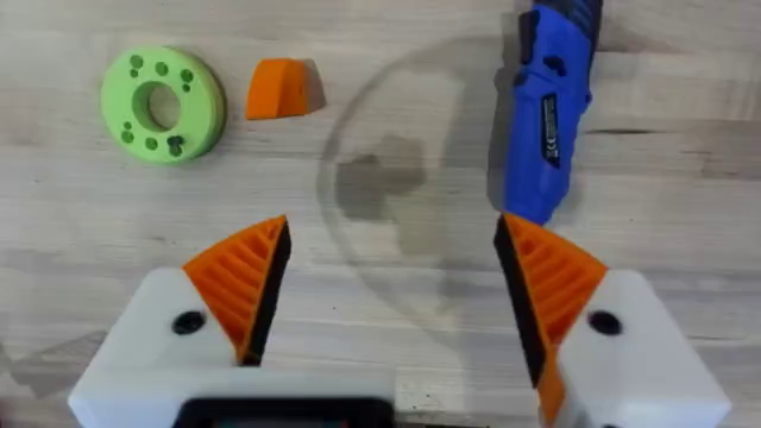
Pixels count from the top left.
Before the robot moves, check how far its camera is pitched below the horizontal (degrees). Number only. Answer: 75
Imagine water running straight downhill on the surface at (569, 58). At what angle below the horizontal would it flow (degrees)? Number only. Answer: 8
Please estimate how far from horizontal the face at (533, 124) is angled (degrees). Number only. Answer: 27
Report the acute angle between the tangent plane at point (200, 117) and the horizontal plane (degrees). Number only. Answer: 1
